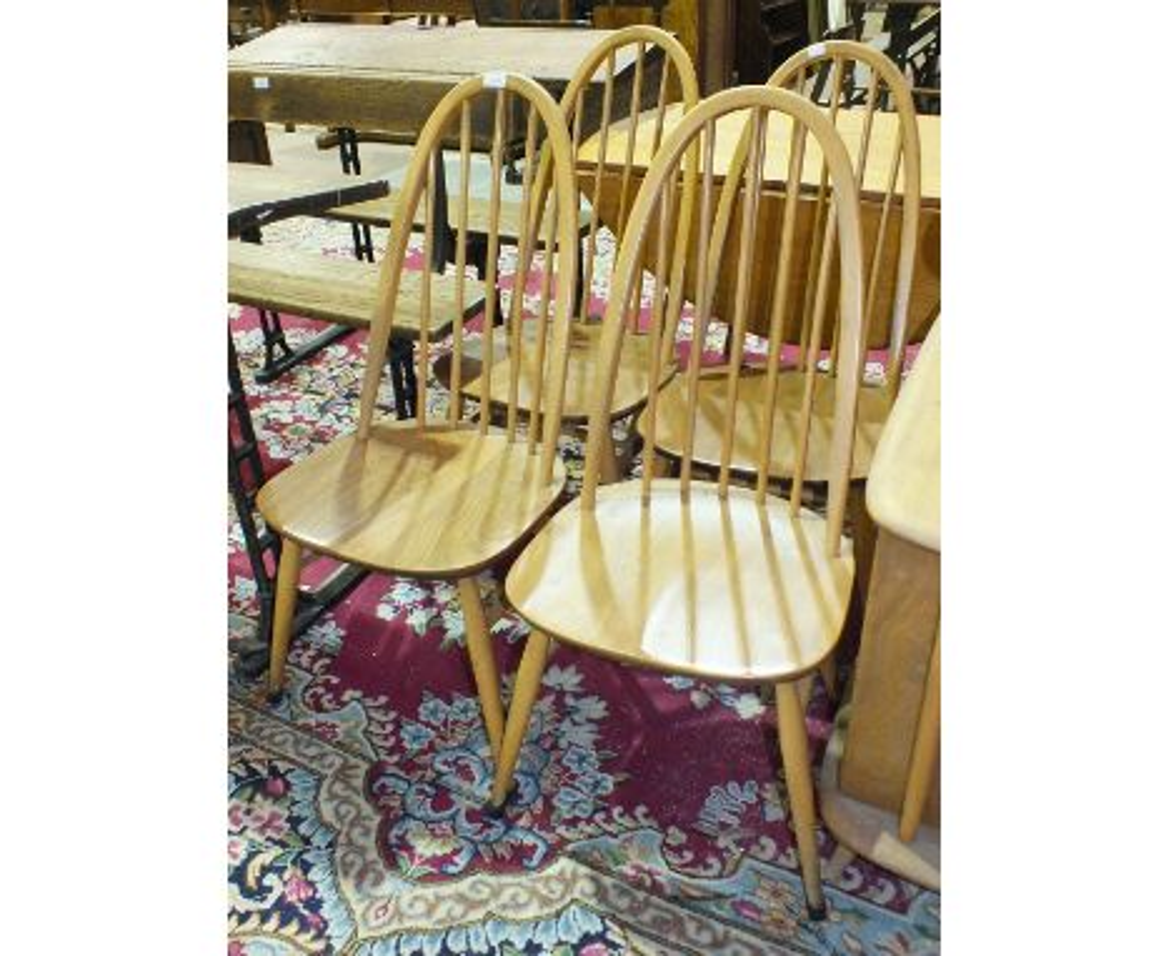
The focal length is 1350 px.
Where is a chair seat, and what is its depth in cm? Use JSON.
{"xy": [689, 581], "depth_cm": 163.3}
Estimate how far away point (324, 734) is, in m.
2.011
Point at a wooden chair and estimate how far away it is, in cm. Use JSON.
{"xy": [709, 531], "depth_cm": 172.8}
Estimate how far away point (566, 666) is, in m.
2.128
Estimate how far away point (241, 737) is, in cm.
201.2
